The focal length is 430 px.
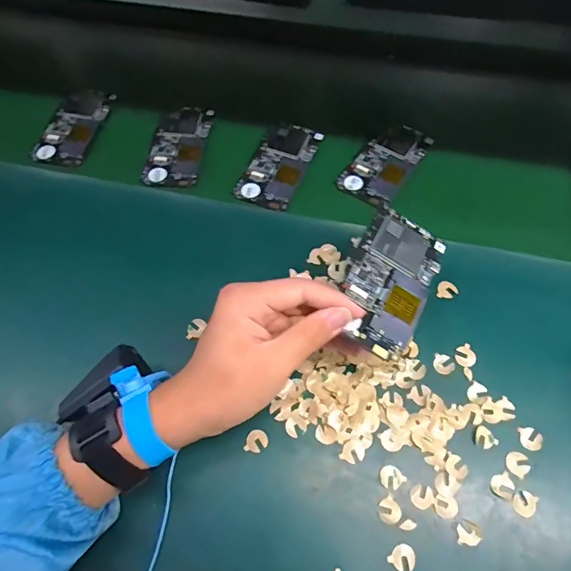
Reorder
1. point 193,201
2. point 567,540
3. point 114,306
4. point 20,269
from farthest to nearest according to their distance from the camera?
1. point 114,306
2. point 20,269
3. point 193,201
4. point 567,540

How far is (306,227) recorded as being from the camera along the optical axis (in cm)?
43.6

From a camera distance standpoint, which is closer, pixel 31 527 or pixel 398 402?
pixel 31 527

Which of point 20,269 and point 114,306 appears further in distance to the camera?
point 114,306

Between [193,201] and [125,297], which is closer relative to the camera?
[193,201]

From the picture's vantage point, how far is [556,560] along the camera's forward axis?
1.042 ft

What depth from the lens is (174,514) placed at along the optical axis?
0.336 meters

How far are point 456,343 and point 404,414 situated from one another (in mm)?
82

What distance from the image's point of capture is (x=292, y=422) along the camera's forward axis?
362mm

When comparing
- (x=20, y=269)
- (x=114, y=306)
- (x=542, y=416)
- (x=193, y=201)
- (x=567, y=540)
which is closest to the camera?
(x=567, y=540)

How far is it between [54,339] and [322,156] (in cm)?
83.3

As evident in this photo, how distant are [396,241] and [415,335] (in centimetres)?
9.7

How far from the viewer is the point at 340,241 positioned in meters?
0.431

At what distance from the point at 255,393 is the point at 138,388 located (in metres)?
0.088

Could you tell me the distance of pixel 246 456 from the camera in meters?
0.355

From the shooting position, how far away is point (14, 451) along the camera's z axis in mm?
290

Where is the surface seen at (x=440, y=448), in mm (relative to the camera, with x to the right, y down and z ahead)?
(126, 132, 348)

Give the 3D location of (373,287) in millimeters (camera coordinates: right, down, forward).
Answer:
(67, 1, 328)

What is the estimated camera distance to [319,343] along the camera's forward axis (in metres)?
0.291

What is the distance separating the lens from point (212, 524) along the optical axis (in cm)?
33.6

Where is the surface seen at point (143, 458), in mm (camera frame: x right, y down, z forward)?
(-98, 120, 297)

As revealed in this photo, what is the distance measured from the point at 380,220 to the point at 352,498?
0.223 meters

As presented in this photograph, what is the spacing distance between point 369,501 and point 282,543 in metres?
0.074
